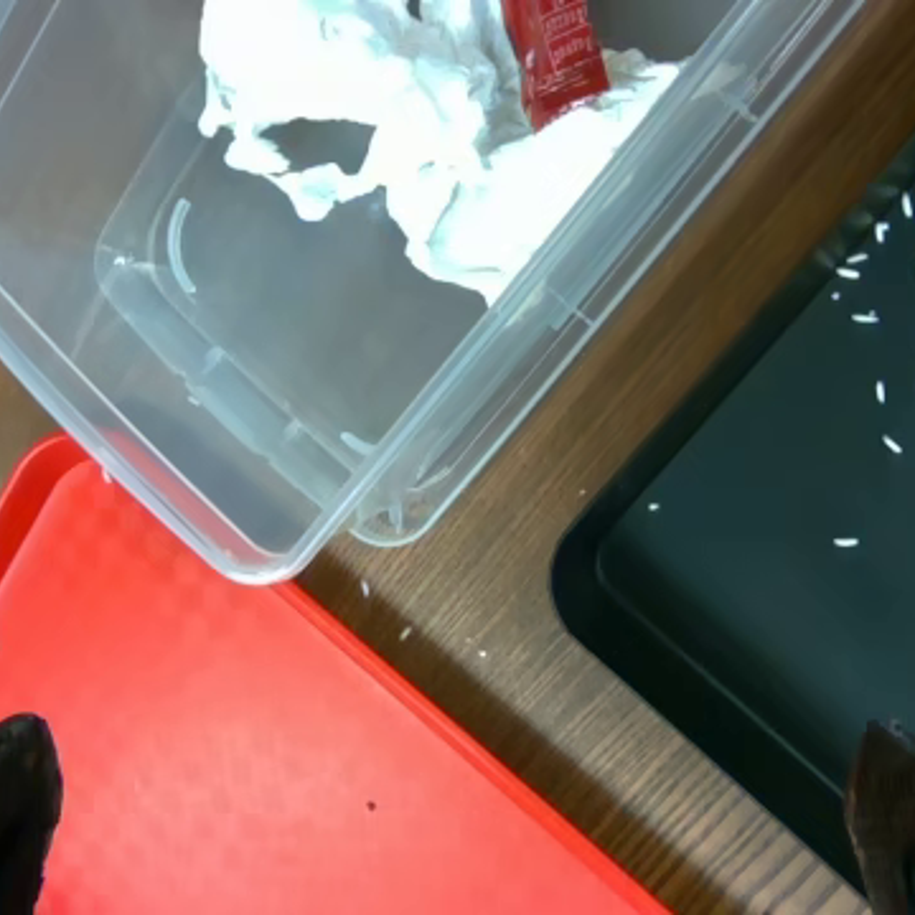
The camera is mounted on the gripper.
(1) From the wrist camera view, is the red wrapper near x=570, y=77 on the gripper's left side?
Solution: no
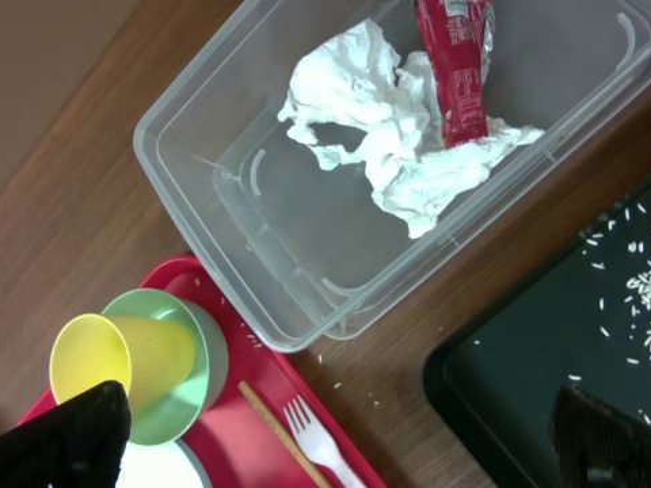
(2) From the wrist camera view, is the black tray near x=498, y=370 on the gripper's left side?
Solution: no
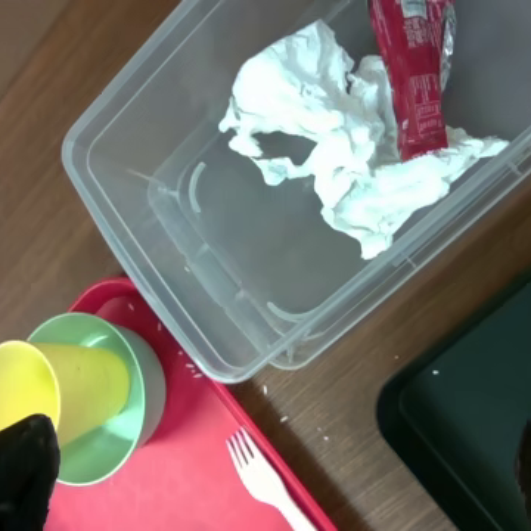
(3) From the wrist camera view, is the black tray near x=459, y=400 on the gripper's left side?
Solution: no
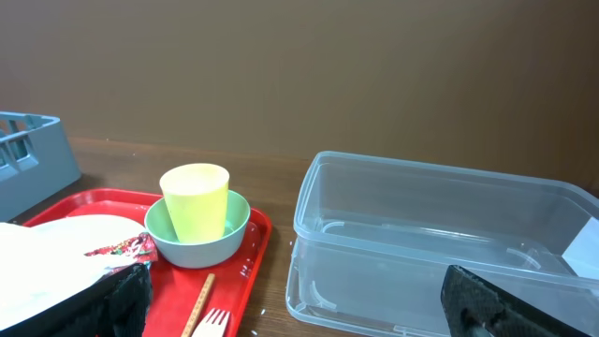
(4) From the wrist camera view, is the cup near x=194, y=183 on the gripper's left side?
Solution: yes
